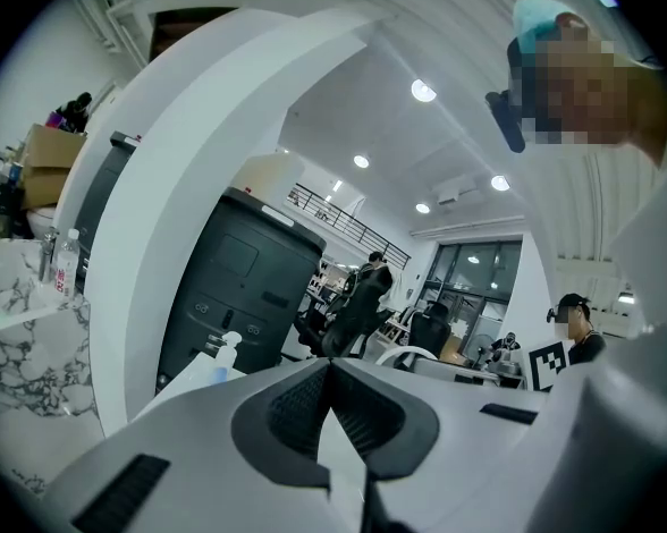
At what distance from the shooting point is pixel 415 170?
4.600 metres

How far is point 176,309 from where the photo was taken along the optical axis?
1.703 feet

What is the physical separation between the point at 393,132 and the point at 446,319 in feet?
15.746

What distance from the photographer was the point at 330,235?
6158 mm

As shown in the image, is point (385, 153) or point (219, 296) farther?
point (385, 153)

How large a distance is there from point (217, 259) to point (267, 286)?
0.722 feet

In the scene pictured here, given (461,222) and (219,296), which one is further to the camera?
(461,222)

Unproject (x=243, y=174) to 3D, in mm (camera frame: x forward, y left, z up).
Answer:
(1803, 1086, 1128)

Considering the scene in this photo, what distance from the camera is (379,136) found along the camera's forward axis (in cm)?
408.6

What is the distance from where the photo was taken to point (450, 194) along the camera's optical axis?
14.223 ft

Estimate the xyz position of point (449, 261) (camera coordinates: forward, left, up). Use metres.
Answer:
(5.545, -4.228, 0.213)

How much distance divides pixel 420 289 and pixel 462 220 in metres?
2.949

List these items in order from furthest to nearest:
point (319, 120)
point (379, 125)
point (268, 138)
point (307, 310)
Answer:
1. point (319, 120)
2. point (379, 125)
3. point (268, 138)
4. point (307, 310)

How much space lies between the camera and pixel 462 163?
3604 mm

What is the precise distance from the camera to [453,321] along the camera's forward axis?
443.0 centimetres

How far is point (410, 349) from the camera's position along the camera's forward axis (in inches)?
15.52

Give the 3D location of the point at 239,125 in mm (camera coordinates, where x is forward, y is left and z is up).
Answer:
(372, 263, 403)

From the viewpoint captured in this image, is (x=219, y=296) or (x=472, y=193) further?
(x=472, y=193)

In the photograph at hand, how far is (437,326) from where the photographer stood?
4.222 ft

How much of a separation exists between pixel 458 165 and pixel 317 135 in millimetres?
4311

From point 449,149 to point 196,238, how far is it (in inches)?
214.20

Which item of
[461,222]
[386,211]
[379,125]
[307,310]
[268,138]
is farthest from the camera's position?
[386,211]

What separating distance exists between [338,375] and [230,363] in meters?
0.405
